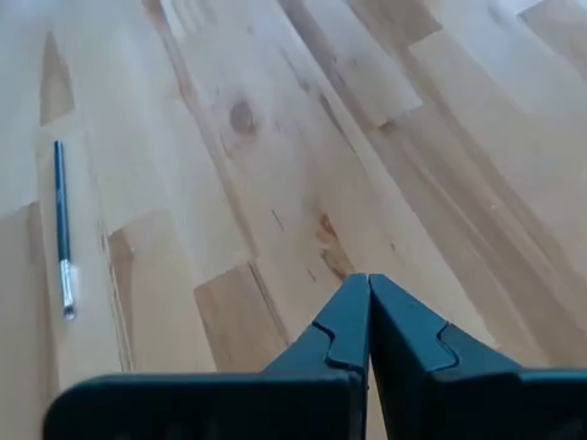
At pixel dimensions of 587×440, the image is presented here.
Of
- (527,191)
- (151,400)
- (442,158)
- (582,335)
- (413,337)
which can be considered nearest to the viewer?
(151,400)

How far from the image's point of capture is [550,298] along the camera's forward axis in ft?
0.571

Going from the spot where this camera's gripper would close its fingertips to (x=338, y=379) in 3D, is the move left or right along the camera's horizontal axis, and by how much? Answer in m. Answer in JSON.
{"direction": "left", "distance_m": 0.018}

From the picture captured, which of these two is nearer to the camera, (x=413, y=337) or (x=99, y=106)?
(x=413, y=337)

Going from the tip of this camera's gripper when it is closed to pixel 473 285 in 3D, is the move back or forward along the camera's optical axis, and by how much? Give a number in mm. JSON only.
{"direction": "forward", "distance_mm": 79}

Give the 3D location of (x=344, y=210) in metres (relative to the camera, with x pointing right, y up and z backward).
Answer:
(0.029, 0.005, -0.225)

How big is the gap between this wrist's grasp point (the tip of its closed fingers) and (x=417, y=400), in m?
0.046

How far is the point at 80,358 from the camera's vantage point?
23.3cm

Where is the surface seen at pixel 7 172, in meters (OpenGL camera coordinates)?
(-0.212, 0.035, -0.318)

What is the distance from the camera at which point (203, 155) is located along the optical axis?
272 mm

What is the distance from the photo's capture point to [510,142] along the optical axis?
0.700 ft

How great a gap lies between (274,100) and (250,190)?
0.070 m

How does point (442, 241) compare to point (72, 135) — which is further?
point (72, 135)

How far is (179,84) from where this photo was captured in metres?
0.309

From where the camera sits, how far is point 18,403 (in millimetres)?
231

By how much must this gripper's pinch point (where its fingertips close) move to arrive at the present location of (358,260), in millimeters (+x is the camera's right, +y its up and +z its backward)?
(14, -3, -103)

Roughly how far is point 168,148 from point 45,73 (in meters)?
0.166

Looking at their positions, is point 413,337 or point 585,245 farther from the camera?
point 585,245

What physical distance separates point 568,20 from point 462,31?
65mm

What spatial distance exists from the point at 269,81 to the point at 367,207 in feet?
0.410

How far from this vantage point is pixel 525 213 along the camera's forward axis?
7.66 inches

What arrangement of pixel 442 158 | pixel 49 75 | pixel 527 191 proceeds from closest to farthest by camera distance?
pixel 527 191, pixel 442 158, pixel 49 75

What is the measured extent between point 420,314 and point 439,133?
0.178 m

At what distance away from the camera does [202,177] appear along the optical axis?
26.4 cm

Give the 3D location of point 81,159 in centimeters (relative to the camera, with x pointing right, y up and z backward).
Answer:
(-15.2, 4.4, -30.2)

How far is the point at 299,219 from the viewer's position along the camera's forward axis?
0.757ft

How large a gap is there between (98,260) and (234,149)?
109mm
